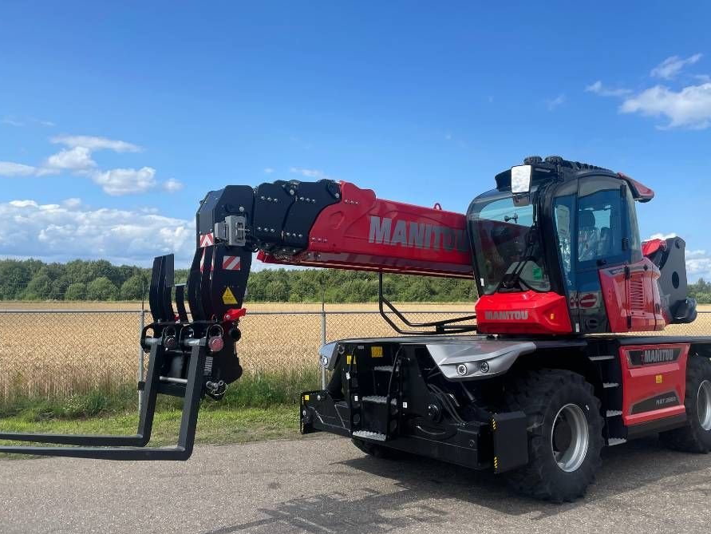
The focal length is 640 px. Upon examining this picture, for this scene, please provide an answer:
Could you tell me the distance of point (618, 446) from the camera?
8.30 m

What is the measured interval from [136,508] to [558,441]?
393cm

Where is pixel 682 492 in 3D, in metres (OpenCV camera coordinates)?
(3.14, 2.17, 6.20)

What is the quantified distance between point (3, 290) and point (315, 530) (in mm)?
10128

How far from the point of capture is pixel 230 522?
5.19 meters

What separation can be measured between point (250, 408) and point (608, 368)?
5958 millimetres

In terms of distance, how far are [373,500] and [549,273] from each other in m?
2.83

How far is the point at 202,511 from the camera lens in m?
5.48

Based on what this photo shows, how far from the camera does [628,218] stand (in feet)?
24.1

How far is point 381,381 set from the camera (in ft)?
21.1

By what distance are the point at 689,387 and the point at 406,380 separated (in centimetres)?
417

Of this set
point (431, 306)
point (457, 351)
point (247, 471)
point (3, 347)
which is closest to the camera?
point (457, 351)

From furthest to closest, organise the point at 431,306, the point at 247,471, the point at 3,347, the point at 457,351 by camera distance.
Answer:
the point at 3,347 → the point at 431,306 → the point at 247,471 → the point at 457,351

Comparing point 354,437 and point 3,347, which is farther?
point 3,347

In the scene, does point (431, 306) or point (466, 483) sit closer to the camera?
point (466, 483)

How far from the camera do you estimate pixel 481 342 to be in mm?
5928

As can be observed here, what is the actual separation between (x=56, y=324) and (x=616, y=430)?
16.8m

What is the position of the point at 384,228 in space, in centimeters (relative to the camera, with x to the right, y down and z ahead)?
(28, -38, 640)

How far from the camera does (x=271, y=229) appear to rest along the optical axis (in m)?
5.56

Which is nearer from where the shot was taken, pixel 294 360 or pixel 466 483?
pixel 466 483

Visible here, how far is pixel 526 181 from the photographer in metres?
6.34

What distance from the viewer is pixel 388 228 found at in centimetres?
644

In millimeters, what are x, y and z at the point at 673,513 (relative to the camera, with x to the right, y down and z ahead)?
(2716, 2111, 5515)
